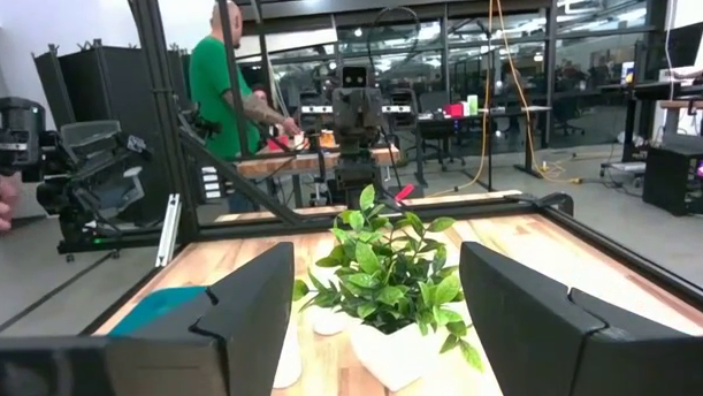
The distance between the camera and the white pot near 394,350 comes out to 32 cm.
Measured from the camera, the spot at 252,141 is 199 cm away.
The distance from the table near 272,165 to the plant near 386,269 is 149 cm.
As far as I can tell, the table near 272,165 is 174 cm from the camera.
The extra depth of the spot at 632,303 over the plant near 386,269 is 13 cm.
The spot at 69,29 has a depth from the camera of 348 cm.
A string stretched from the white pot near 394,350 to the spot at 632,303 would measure 32 cm.
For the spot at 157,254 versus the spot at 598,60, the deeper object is the spot at 598,60.
